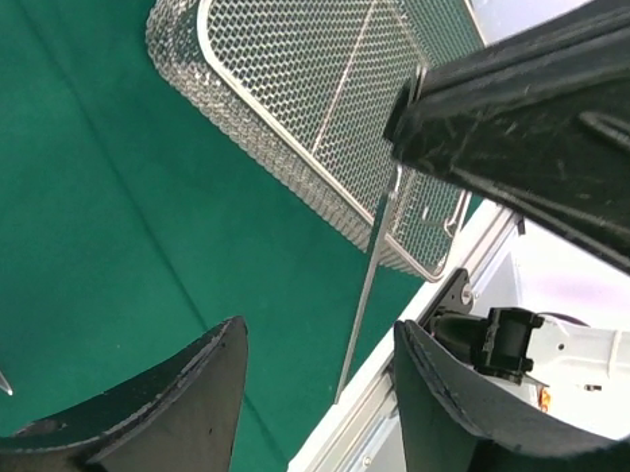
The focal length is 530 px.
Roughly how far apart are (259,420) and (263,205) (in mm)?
176

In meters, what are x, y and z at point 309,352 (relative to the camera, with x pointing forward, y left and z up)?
(0.473, 0.005, -0.105)

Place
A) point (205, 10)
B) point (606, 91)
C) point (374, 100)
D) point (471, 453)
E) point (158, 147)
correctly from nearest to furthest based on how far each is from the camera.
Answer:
point (471, 453) < point (606, 91) < point (205, 10) < point (158, 147) < point (374, 100)

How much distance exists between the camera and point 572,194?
0.115 m

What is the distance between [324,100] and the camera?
18.09 inches

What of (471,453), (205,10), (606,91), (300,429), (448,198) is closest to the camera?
(471,453)

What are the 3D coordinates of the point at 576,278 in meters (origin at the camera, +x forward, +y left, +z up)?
(0.845, -0.429, -0.069)

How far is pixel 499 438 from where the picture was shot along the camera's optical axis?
65mm

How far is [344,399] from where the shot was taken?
524 mm

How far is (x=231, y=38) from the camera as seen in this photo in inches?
14.96

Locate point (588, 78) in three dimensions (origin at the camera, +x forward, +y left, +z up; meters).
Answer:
(0.097, -0.051, 0.029)

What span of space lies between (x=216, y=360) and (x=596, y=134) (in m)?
0.091

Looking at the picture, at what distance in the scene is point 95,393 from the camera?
32.3 cm

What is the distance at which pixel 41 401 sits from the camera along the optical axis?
0.981 ft

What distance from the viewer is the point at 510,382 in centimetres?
56.0

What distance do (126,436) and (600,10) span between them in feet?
0.385

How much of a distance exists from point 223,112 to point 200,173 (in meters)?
0.048

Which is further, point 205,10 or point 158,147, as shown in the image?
point 158,147

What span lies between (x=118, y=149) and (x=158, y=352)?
13.4 cm

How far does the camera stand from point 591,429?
27.90 inches

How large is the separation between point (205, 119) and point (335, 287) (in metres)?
0.201

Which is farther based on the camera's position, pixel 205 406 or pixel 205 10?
pixel 205 10

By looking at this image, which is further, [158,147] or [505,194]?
[158,147]
